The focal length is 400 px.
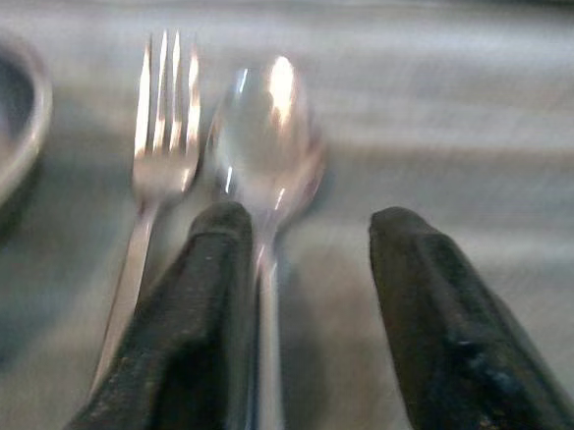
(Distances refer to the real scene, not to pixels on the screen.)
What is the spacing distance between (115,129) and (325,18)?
163 mm

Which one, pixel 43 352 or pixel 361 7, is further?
pixel 361 7

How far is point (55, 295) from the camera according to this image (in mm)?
104

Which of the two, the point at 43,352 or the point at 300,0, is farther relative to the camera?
the point at 300,0

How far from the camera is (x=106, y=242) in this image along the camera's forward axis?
0.375 feet

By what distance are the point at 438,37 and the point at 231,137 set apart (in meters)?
0.160

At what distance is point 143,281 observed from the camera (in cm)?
10.9

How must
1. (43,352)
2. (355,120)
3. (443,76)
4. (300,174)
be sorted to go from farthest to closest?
(443,76) → (355,120) → (300,174) → (43,352)

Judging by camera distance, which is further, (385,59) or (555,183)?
(385,59)

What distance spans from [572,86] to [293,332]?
0.195 meters

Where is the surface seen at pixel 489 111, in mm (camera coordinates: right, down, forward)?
(92, -47, 177)

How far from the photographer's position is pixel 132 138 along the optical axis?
14.4cm

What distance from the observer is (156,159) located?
0.136 m

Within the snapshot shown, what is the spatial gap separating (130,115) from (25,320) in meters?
0.086

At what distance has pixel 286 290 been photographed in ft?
0.350

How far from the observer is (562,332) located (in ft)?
0.334

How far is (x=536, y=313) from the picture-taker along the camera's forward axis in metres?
0.105

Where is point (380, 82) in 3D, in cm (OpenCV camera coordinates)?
(4.6, -6.4, 19.2)

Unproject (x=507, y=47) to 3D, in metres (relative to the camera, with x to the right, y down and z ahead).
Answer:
(0.127, -0.097, 0.225)

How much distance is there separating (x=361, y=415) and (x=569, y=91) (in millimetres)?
193

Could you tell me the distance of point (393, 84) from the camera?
0.191 metres

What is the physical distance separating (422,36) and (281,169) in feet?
0.506

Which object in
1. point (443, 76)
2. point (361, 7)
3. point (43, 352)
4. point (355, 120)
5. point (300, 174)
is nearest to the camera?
point (43, 352)
